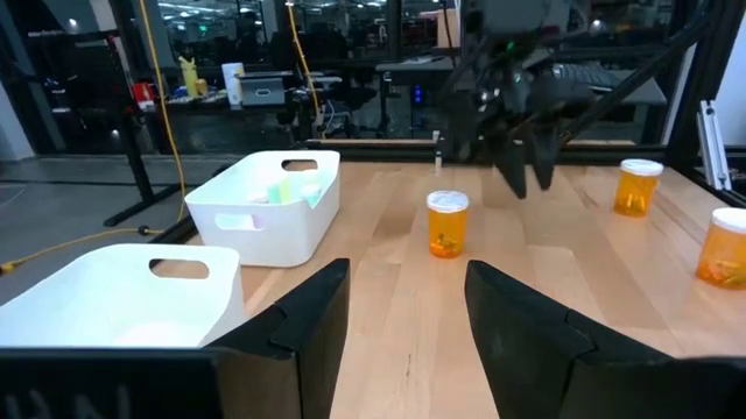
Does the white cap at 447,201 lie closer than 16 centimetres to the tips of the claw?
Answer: No
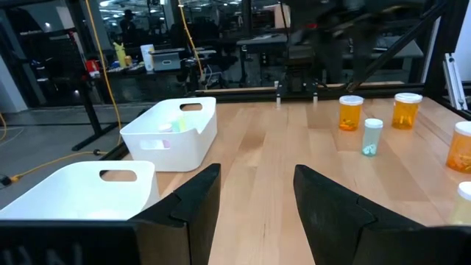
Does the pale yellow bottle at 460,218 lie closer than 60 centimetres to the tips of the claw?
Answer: Yes
